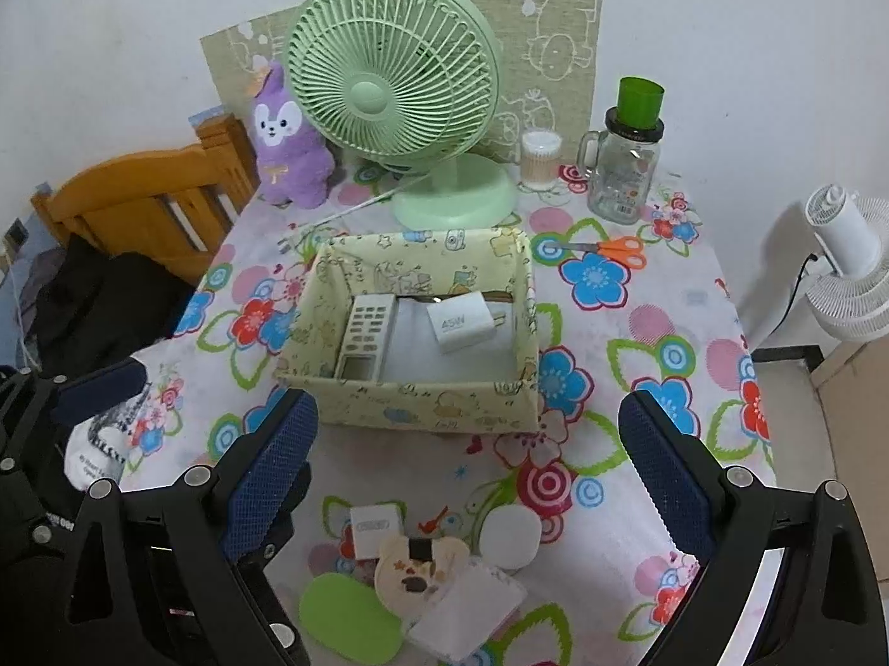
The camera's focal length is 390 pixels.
Suppose this picture is shown in a mirrored, selfie-style preview. Does the purple plush appear on the right or left side of the white charger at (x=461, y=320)?
right
If the purple plush and the white charger swapped places, which way would the white charger have to move across the image, left or right?
left
If detections are sorted by top-left-origin y in ascending order, which comes first, the white charger or the purple plush?
the purple plush
